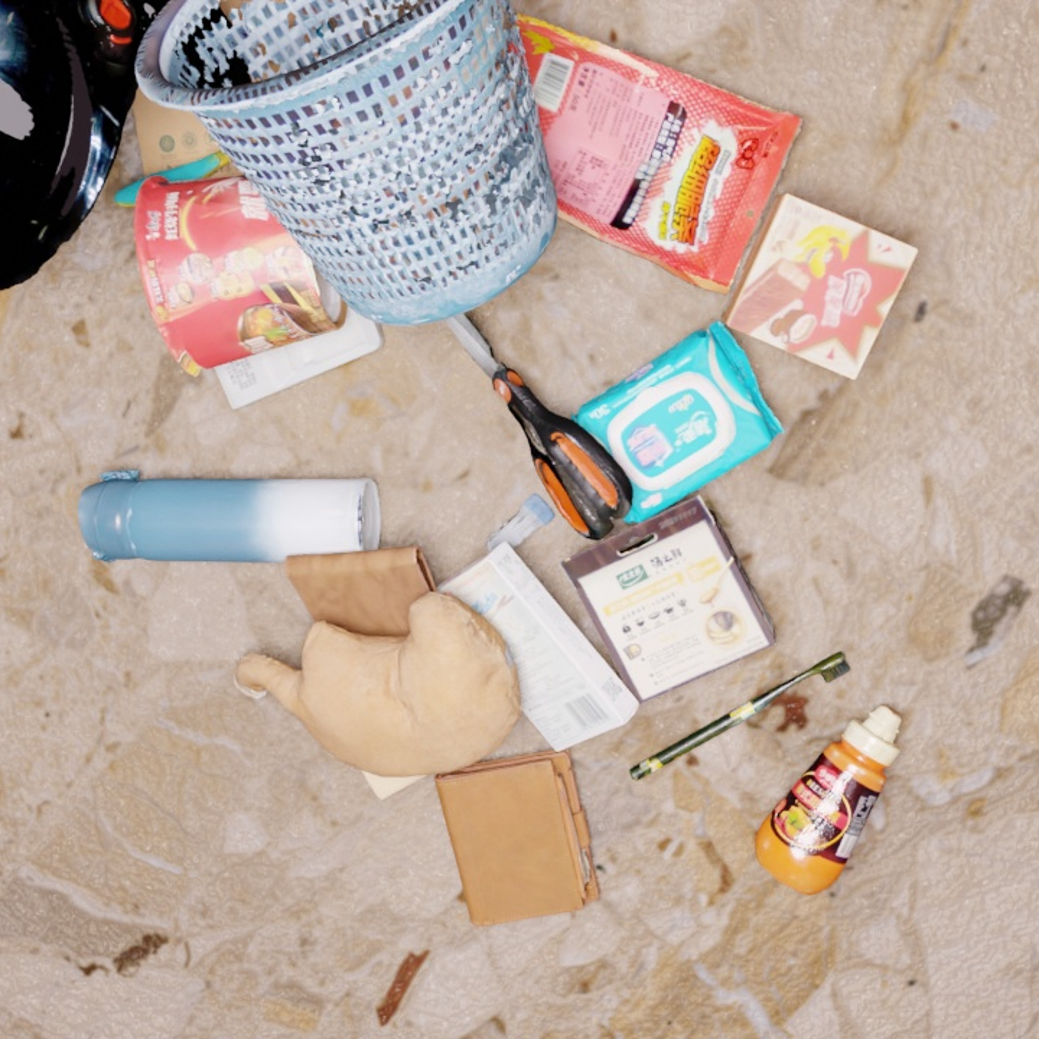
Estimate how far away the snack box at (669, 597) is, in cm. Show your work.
Edge pixels: (632, 527), (706, 674)
Physical size across the line of sight: about 11.9 cm
Apparent size = sqrt((706 - 632)^2 + (674 - 527)^2) = 165 px
Focal length: about 1320 px
Distance from the camera = focal length * physical size / apparent size = 1320 * 11.9 / 165 = 95.2 cm
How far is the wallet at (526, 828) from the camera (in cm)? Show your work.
Edge pixels: (500, 758), (539, 917)
Physical size across the line of sight: about 12.7 cm
Apparent size = sqrt((539 - 500)^2 + (917 - 758)^2) = 164 px
Distance from the camera = focal length * physical size / apparent size = 1320 * 12.7 / 164 = 102.2 cm
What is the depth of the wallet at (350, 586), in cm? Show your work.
Edge pixels: (299, 596), (435, 585)
Physical size across the line of sight: about 10.0 cm
Apparent size = sqrt((435 - 299)^2 + (596 - 585)^2) = 136 px
Distance from the camera = focal length * physical size / apparent size = 1320 * 10.0 / 136 = 97.1 cm
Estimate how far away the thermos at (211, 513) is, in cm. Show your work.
Edge pixels: (78, 516), (380, 520)
Physical size across the line of sight: about 22.4 cm
Apparent size = sqrt((380 - 78)^2 + (520 - 516)^2) = 302 px
Distance from the camera = focal length * physical size / apparent size = 1320 * 22.4 / 302 = 97.9 cm
